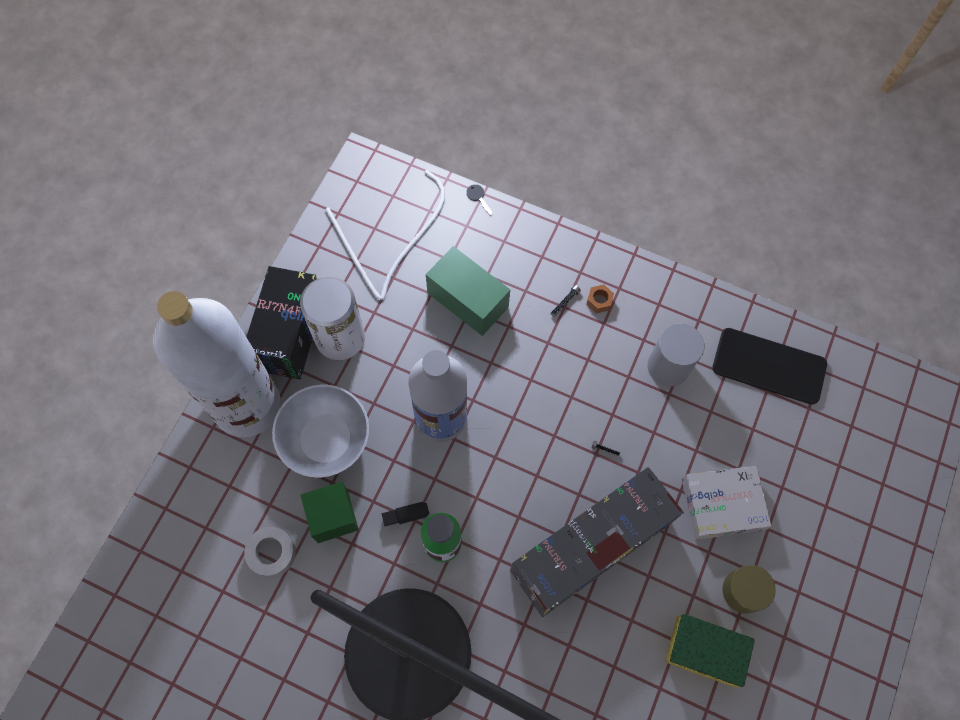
- Depth estimate for the spot at pixel (x=298, y=392), please. Measure in centimeters. Reply in plain English.
- Measured from the camera, the spot at pixel (x=298, y=392) is 112.4 cm away.
- The key at pixel (x=477, y=196) or the bottle at pixel (x=439, y=396), farther from camera? Reply in plain English.
- Looking at the key at pixel (x=477, y=196) and the bottle at pixel (x=439, y=396), the one further back is the key.
- Tell me whether the spot at pixel (x=358, y=111) is closer to the camera than the plug at pixel (x=406, y=514). (Y/N)
- N
